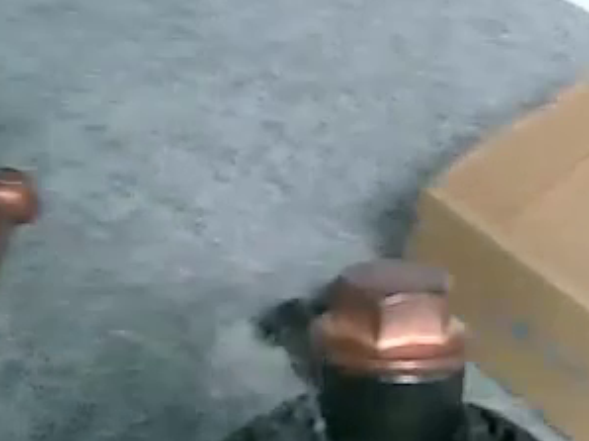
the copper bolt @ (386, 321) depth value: 10 centimeters
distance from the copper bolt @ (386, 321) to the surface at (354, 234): 22 centimeters
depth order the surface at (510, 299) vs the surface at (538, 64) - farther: the surface at (538, 64)
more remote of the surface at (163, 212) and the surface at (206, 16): the surface at (206, 16)
